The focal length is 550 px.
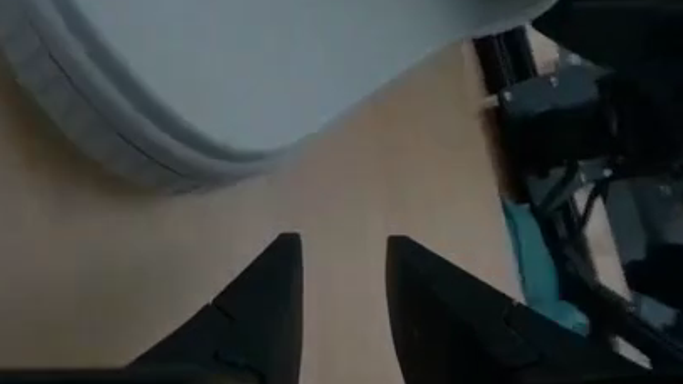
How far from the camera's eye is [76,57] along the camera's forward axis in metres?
0.12

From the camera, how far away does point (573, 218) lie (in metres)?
0.56

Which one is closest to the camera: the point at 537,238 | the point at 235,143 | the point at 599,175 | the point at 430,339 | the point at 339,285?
the point at 430,339

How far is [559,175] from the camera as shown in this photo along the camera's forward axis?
552mm

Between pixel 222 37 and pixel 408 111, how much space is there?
8.7cm

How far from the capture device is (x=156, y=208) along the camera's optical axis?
132 millimetres

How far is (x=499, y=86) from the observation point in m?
0.55

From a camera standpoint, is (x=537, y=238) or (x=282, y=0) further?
(x=537, y=238)

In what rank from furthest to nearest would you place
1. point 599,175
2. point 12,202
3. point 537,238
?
point 599,175 → point 537,238 → point 12,202

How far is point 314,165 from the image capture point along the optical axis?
0.17m

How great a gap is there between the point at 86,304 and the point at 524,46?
21.75 inches

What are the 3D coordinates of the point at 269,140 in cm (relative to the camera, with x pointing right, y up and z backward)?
(-2.0, 1.4, -14.5)

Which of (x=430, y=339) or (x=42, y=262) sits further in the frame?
(x=42, y=262)

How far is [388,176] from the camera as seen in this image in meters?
0.19

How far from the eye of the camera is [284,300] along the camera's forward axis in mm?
77

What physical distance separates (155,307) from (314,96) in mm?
74

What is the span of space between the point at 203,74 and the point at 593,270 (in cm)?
55.3

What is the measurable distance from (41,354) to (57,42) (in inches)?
2.65

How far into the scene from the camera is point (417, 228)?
0.649ft

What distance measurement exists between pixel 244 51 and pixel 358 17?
46 mm

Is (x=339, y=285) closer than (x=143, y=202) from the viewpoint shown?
No

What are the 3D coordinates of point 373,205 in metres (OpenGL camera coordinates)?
(0.010, -0.004, -0.185)

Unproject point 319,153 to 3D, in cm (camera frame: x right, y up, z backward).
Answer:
(-0.7, 1.2, -17.3)
